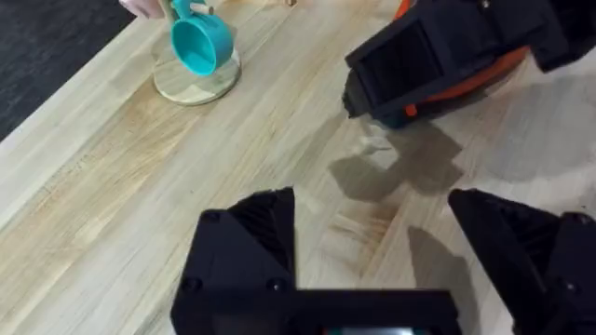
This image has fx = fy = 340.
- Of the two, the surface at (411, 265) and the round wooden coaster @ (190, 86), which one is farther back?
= round wooden coaster @ (190, 86)
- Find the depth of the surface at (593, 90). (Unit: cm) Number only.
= 35
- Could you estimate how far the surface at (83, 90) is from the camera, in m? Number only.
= 0.40
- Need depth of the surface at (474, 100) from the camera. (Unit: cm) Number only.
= 35
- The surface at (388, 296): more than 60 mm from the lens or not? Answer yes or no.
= Yes
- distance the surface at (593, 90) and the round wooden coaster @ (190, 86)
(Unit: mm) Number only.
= 424
